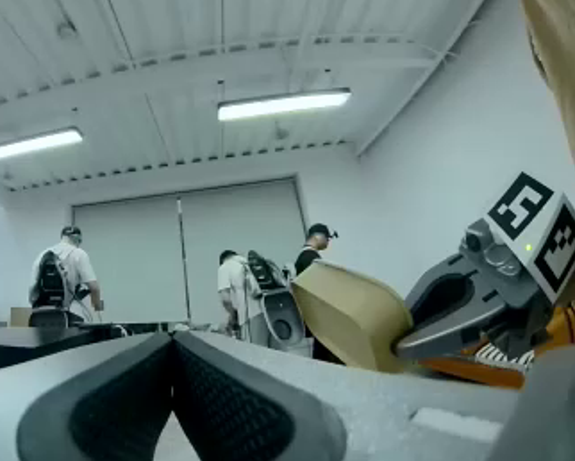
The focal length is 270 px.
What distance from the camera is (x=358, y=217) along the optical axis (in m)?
4.468

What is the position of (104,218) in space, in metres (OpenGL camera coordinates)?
(-2.810, 0.120, -3.536)

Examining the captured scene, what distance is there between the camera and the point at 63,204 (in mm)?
3171

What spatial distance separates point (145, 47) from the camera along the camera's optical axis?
5.221 feet

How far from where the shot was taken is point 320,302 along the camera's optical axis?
316 millimetres

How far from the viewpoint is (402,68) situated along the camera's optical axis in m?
2.901

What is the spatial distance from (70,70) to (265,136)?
2625 millimetres

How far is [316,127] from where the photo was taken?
149.57 inches

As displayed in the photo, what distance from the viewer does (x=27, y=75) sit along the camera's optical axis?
1.275 m

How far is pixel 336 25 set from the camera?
2.057 metres

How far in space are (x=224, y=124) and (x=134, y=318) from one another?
310.9 centimetres

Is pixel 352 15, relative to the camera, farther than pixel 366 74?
No

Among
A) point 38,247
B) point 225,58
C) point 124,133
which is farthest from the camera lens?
point 38,247

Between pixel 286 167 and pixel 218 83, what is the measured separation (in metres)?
2.076

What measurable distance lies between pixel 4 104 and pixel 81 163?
1.544 m

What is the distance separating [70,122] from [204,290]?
296.6cm

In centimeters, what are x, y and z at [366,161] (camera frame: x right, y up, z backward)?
(132.6, 107.6, -454.5)

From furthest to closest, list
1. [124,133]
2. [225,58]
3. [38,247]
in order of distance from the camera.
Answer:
[38,247] > [124,133] > [225,58]

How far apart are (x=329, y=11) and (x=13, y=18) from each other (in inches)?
95.98

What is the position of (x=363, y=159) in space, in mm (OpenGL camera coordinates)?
(1290, 1125, -4615)

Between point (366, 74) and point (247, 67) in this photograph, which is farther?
point (366, 74)

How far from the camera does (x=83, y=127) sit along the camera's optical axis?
2.186m

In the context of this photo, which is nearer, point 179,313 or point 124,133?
point 124,133
